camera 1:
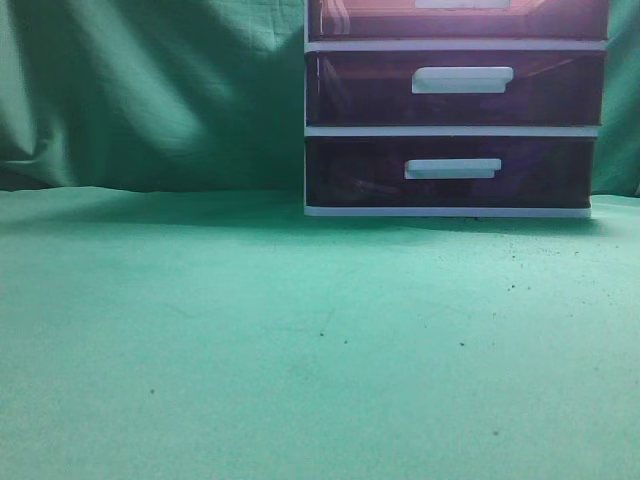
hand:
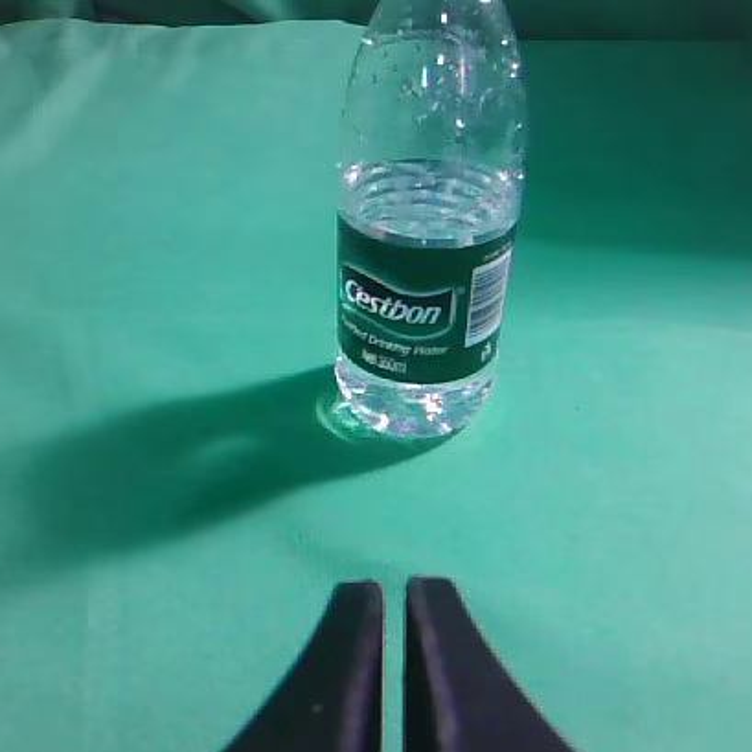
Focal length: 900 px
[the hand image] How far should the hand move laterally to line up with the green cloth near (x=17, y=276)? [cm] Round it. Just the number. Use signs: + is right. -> -17
